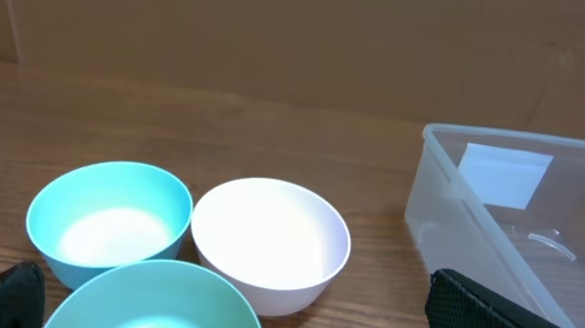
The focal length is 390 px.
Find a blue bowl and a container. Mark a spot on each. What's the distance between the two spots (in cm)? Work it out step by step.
Blue bowl: at (108, 214), depth: about 34.8 cm
Container: at (271, 238), depth: about 34.2 cm
Gap in the image plane: about 14.5 cm
Depth gap = 34.8 - 34.2 = 0.6 cm
Distance = sqrt(gap in the image plane^2 + depth gap^2) = sqrt(14.5^2 + 0.6^2) = 14.5 cm
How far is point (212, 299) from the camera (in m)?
0.246
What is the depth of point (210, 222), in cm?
31.7
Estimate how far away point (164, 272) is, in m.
0.252
